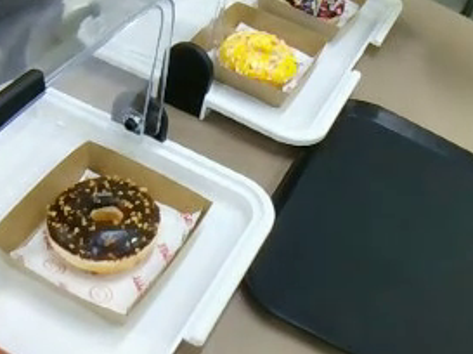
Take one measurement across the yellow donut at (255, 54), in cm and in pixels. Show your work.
Real size ~ 9.0 cm
Opposite edges: (222, 43), (296, 68)
Apparent size = sqrt((296 - 222)**2 + (68 - 43)**2) = 78 px
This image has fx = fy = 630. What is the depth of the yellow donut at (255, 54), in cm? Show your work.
Distance from the camera = focal length * real size / apparent size = 630 * 9.0 / 78 = 72.7 cm
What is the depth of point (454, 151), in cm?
71.1
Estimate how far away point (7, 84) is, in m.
0.31
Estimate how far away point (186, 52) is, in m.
0.60
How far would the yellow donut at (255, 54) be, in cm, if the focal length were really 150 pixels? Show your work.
Distance from the camera = focal length * real size / apparent size = 150 * 9.0 / 78 = 17.3 cm
